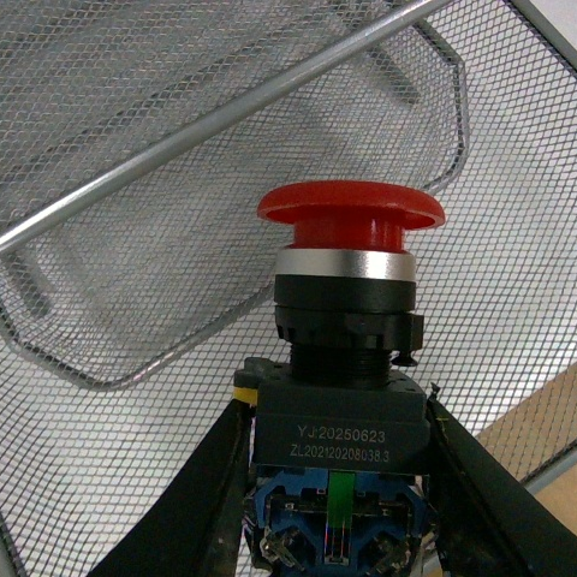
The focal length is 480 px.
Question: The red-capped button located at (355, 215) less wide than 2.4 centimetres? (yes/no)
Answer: Yes

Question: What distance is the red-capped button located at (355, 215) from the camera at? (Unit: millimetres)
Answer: That's 87 millimetres.

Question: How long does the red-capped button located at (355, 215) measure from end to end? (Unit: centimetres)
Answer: About 3.5 centimetres.

